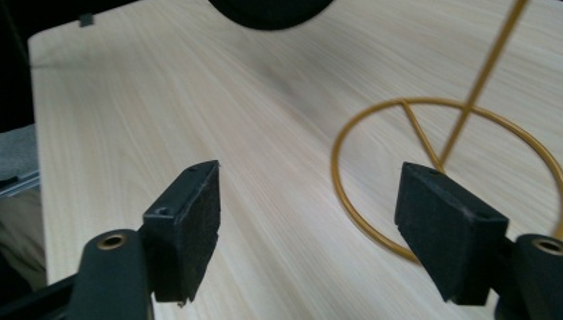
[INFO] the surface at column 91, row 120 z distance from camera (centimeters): 30.3
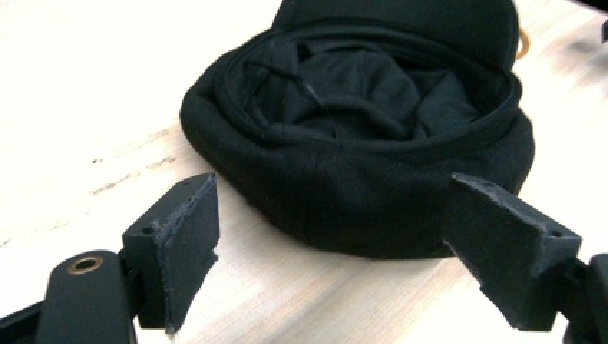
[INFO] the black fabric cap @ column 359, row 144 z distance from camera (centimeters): 14.8
